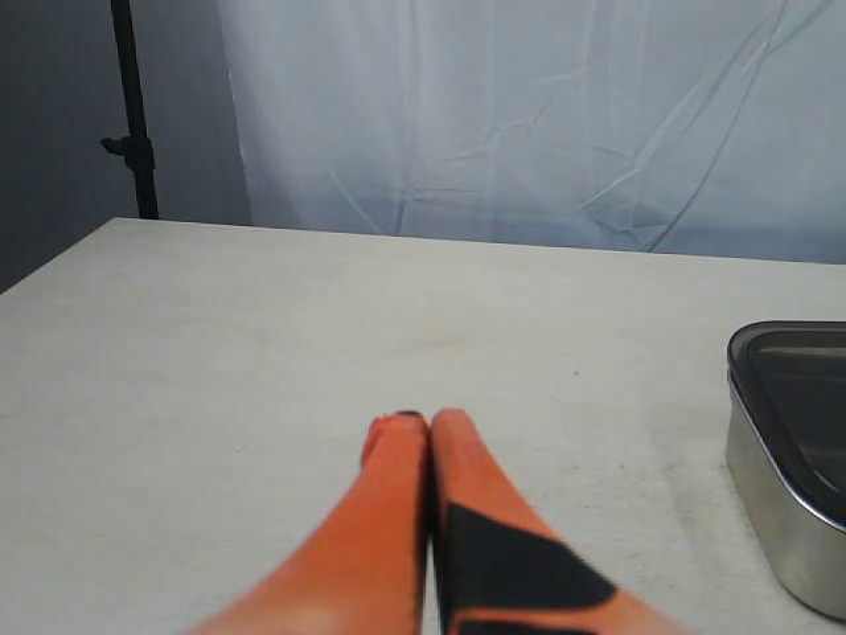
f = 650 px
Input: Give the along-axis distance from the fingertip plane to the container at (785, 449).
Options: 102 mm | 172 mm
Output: 172 mm
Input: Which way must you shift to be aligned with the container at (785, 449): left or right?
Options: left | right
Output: right
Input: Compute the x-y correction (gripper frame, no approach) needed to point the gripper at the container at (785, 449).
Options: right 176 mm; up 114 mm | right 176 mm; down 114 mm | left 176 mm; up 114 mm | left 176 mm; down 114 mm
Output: right 176 mm; down 114 mm
